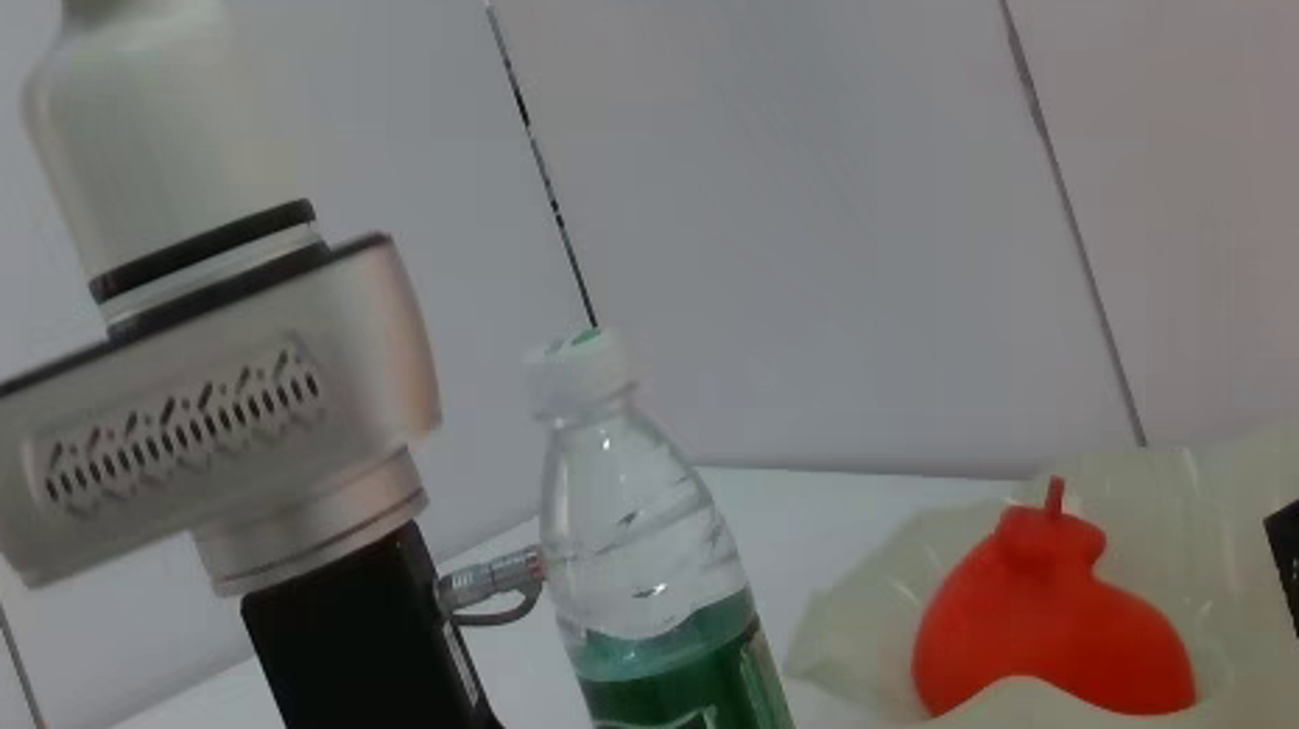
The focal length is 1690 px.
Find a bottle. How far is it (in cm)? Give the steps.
Position in the image: (666, 632)
Edge pixels: (558, 620), (738, 560)
Size in the image = √((738 − 558)² + (620 − 560)²) = 190 px
Physical size ≈ 5.8 cm
Distance from the camera = focal length × physical size ÷ size in the image = 1690 × 5.8 ÷ 190 = 51.6 cm
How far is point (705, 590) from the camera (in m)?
0.502
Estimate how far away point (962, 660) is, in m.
0.543
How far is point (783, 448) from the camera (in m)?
0.989
